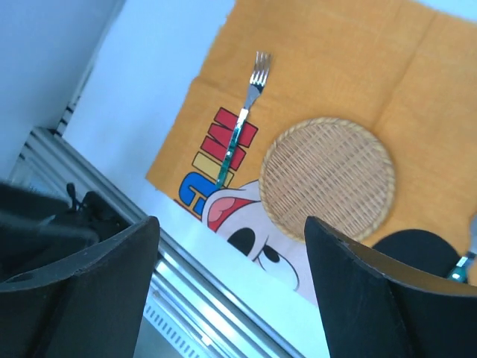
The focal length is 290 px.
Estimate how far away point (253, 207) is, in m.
0.45
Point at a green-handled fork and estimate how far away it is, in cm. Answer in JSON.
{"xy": [258, 76], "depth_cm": 44.0}
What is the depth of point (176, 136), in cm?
49.7
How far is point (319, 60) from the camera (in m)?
0.41
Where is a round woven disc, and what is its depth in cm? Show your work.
Position in the image: (329, 171)
Opposite edges: (259, 180), (394, 178)
Apparent size = √((394 − 259)² + (180 − 178)²) = 135 px
True size ≈ 17.8 cm
Distance from the camera = focal length × true size ÷ apparent size = 290 × 17.8 ÷ 135 = 38.2 cm
